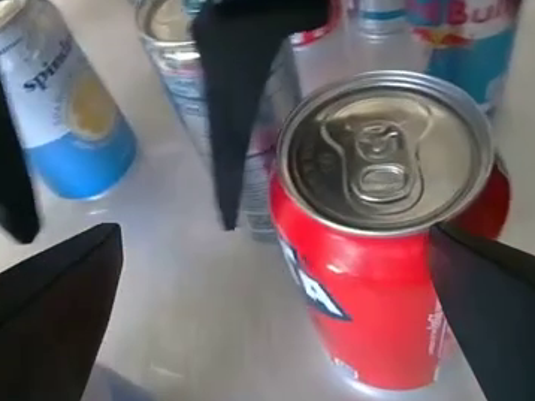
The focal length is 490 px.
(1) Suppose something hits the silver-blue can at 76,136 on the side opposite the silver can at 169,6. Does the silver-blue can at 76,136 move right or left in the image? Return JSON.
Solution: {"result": "right"}
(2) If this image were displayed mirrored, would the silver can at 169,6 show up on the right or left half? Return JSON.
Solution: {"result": "right"}
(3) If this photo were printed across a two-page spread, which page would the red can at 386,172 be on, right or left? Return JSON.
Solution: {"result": "right"}
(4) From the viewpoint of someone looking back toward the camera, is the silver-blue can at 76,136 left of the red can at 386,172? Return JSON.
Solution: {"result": "no"}
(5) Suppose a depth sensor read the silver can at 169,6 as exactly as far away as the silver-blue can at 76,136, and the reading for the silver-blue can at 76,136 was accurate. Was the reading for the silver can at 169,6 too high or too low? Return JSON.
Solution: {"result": "too high"}
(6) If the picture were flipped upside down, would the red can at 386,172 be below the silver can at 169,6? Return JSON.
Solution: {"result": "no"}
